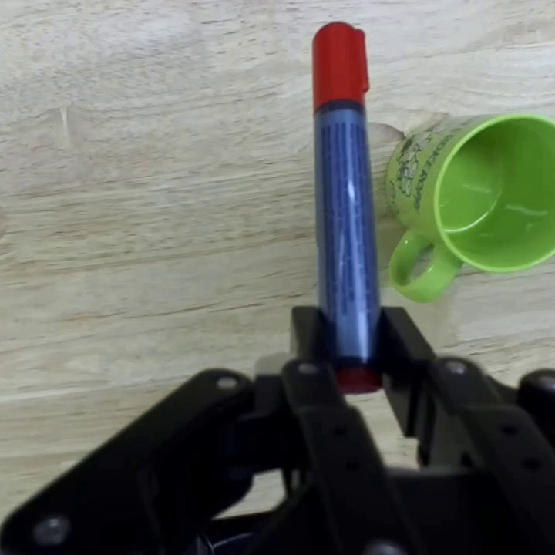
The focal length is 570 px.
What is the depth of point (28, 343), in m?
0.412
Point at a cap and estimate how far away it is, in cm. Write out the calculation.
Position in the image: (337, 65)
Edge pixels: (312, 67), (366, 65)
Span in the image = √((366 − 312)² + (67 − 65)²) = 54 px
Physical span ≈ 1.8 cm
Depth = focal length × physical span ÷ span in the image = 570 × 1.8 ÷ 54 = 19.0 cm
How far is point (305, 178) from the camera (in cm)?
39.1
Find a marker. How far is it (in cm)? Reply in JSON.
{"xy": [348, 215], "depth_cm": 16.7}
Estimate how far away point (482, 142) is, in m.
0.375
